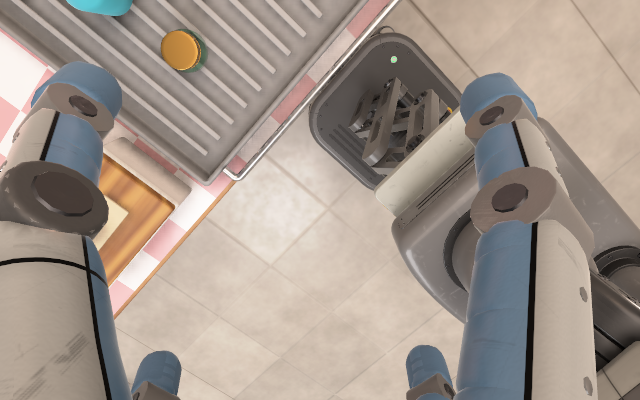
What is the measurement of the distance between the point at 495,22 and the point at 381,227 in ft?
3.024

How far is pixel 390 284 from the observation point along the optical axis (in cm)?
181.6

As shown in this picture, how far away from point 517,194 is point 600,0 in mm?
1791

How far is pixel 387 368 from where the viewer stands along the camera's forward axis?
2.019 meters

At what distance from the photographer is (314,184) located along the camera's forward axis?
1618 mm

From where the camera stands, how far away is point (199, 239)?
1.710 m

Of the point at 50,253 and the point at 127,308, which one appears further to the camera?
the point at 127,308

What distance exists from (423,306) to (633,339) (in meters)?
1.668

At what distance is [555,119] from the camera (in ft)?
5.008

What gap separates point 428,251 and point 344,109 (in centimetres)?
86.3

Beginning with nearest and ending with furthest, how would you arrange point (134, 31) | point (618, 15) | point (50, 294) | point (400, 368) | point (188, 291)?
point (50, 294) < point (134, 31) < point (618, 15) < point (188, 291) < point (400, 368)

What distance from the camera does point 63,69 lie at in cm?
8.5

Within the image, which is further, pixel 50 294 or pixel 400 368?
pixel 400 368

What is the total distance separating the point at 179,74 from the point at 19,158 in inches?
29.15

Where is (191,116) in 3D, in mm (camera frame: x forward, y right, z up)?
(754, -259, 168)

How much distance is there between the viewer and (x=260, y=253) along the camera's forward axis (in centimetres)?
174.2

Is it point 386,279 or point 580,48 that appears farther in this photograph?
point 386,279

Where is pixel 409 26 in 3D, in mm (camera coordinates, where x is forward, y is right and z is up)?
(1389, 332, 644)

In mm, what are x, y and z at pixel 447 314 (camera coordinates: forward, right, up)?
(1889, 644, -578)

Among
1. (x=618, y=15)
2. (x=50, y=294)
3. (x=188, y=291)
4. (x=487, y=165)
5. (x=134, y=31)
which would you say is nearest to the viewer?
(x=50, y=294)

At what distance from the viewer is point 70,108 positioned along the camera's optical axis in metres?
0.075

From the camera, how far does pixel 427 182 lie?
0.540 metres

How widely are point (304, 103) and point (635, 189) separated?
5.588ft
